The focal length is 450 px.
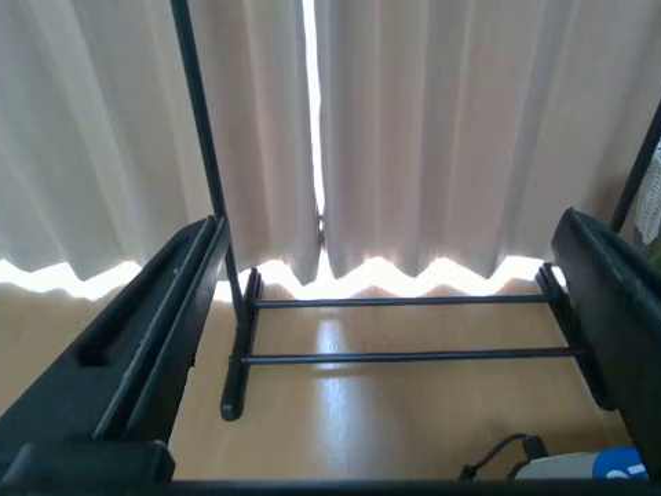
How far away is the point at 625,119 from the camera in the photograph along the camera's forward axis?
0.882m

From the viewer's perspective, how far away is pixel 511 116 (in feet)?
2.827

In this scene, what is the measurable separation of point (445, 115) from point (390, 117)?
0.362ft

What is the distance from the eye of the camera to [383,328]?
1.030 m

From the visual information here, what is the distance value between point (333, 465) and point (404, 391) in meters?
0.201

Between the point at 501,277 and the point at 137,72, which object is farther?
the point at 501,277

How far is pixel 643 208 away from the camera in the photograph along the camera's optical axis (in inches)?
29.99

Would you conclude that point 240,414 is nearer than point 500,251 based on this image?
Yes

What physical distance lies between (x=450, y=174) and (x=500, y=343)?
392 mm

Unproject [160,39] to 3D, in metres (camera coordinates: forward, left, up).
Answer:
(0.802, 0.297, 0.365)

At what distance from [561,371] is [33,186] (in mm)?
1192

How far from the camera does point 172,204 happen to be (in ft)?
3.438

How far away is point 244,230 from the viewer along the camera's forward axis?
108.1 cm

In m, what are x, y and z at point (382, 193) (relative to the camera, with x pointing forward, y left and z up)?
(1.020, -0.116, 0.124)

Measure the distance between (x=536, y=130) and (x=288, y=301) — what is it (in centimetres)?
67.5

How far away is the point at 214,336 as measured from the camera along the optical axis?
1.032m

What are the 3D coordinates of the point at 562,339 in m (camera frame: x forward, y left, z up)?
(0.979, -0.516, -0.204)

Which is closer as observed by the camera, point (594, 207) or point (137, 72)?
point (137, 72)

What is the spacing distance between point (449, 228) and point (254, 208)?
466 millimetres

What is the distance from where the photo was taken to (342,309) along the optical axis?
1.080 metres

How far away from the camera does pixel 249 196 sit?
3.396ft
